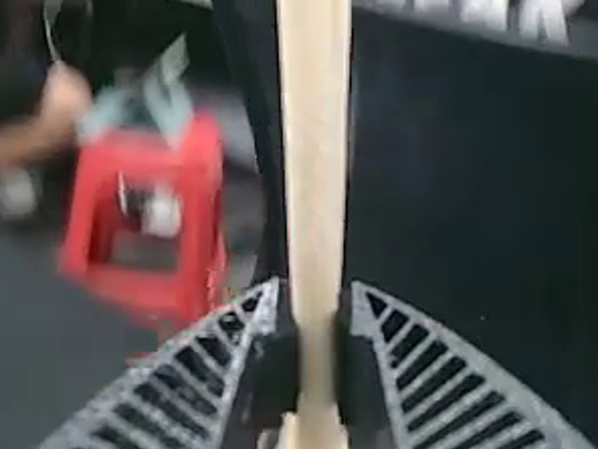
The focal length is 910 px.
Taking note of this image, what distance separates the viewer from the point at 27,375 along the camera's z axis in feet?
1.573

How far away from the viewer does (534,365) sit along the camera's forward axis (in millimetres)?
632

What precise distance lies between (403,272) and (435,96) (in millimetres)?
147

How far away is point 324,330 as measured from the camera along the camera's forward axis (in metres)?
0.126

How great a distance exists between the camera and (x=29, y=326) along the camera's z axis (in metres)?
0.517

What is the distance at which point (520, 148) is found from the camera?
1.904 feet

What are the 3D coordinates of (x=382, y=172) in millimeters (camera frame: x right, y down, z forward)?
(62, -38, 674)

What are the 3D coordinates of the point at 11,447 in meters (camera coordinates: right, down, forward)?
(-0.127, 0.098, 0.432)

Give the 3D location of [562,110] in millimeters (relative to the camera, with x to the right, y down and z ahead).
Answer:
(161, -69, 548)

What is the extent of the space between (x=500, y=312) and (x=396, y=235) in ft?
0.319

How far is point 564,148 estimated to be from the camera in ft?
1.833

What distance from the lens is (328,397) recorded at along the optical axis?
5.10 inches

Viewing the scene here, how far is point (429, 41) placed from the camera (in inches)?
23.63

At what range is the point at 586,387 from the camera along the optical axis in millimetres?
604

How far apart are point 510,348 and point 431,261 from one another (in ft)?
0.271
